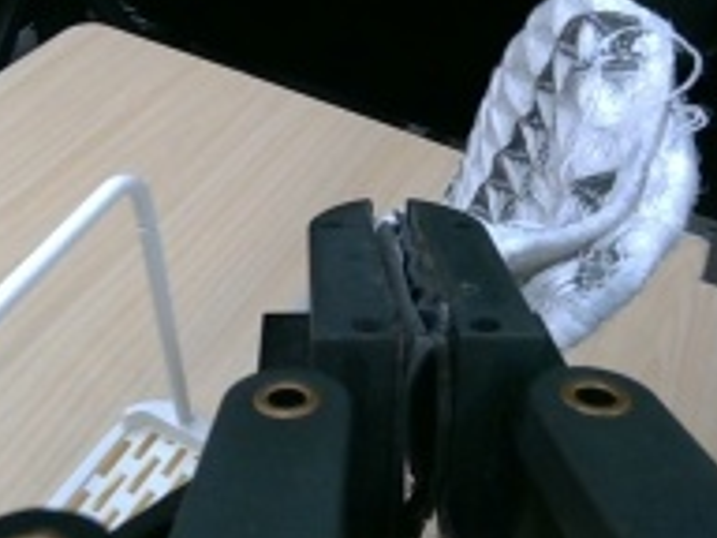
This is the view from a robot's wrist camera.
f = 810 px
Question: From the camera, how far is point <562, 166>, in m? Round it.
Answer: 0.14 meters

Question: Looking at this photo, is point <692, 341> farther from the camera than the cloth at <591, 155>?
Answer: yes

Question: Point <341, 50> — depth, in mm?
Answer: 1388 millimeters

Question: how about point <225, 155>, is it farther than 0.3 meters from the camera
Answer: yes

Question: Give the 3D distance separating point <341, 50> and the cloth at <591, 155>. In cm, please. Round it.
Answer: 130 centimeters

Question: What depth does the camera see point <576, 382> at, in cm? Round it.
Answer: 7 centimeters

